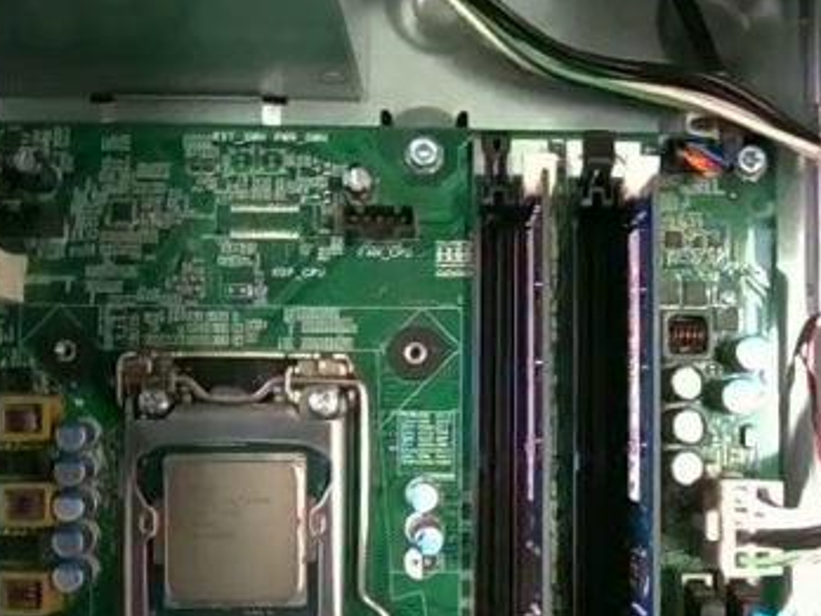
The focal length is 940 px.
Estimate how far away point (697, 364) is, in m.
0.202
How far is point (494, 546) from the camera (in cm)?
20.1
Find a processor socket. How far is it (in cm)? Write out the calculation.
Position in the image: (237, 506)
Edge pixels: (237, 454), (237, 607)
Apparent span = 607 - 454 = 153 px
Real span ~ 3.2 cm
Distance from the camera = focal length * real span / apparent span = 940 * 3.2 / 153 = 19.7 cm
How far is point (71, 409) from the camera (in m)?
0.199
